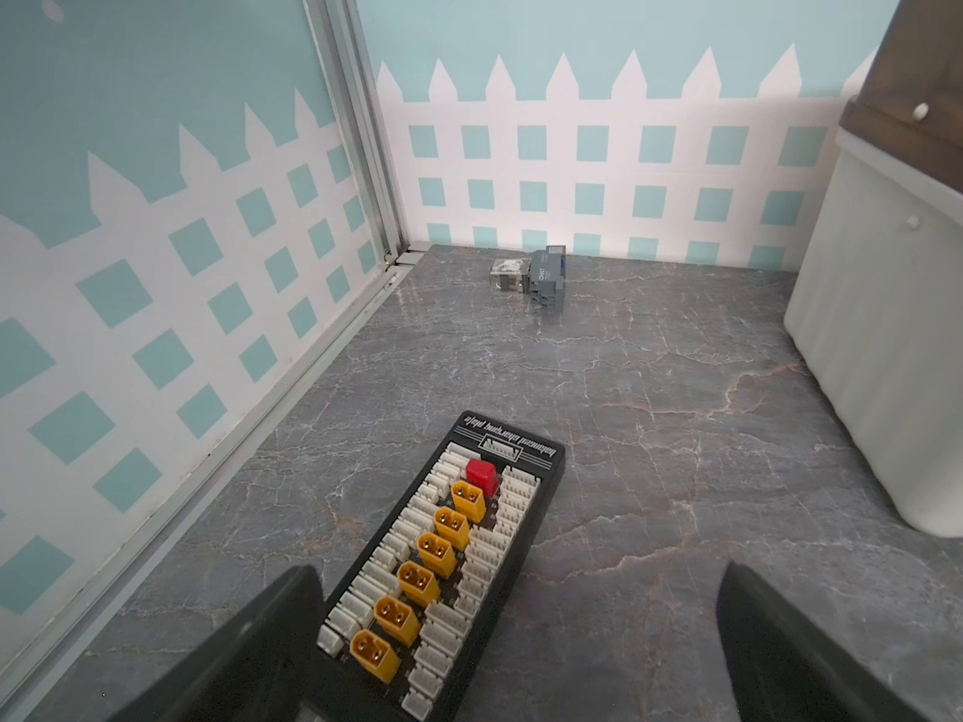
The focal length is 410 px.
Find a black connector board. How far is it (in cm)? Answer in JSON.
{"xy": [366, 706], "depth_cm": 14.9}
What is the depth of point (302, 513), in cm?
23.1
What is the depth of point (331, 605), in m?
0.179
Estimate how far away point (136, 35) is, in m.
0.246
